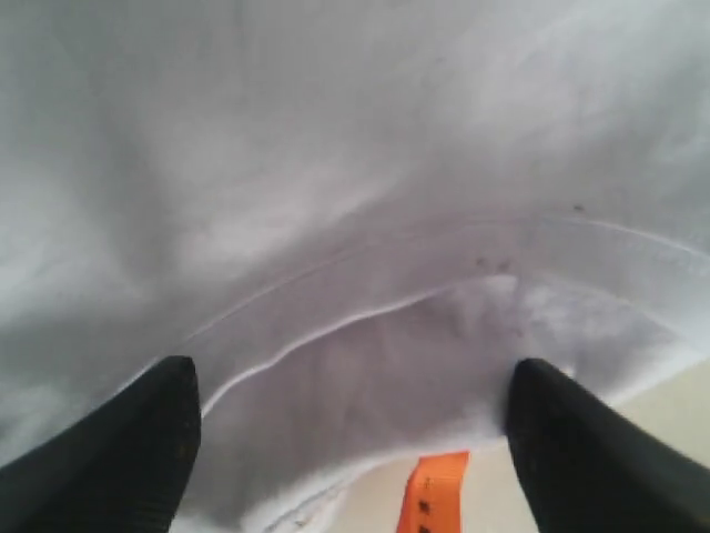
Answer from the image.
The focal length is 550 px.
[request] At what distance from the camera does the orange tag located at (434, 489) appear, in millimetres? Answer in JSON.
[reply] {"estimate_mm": 133}
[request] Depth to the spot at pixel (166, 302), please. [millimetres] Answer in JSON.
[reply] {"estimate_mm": 146}
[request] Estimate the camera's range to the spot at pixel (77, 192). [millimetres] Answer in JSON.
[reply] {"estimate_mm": 146}
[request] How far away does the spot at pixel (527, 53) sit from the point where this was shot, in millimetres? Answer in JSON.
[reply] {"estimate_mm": 136}
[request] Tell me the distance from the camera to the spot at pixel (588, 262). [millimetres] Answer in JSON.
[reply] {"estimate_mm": 133}
